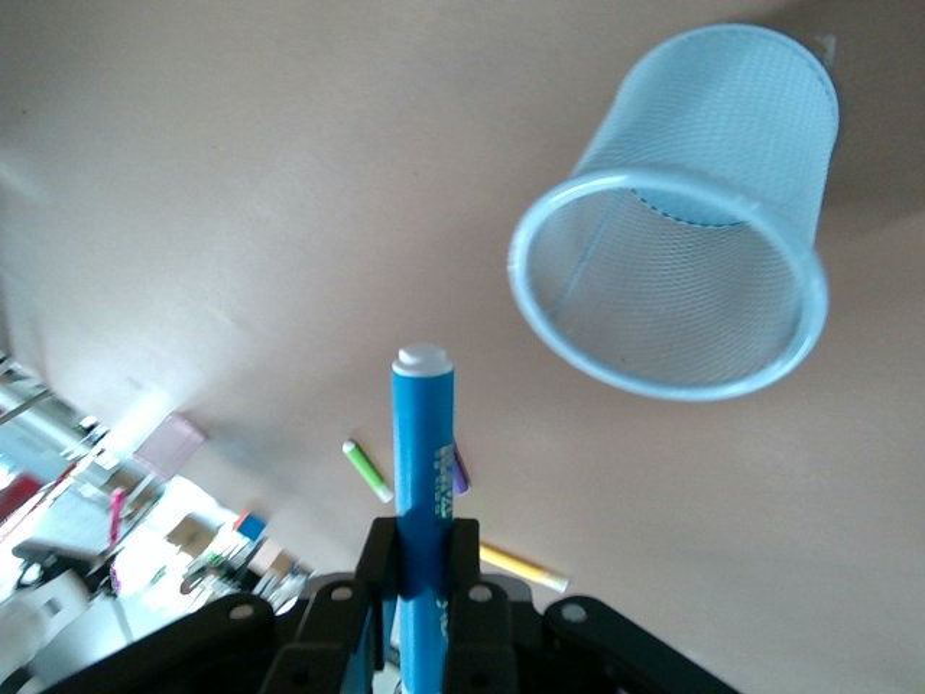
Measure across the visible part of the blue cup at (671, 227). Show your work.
Physical size: about 12.2 cm
Edge pixels: (662, 398), (682, 34)
Apparent size = sqrt((682 - 662)^2 + (398 - 34)^2) = 365 px
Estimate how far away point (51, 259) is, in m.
0.683
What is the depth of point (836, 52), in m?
0.177
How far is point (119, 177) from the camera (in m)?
0.453
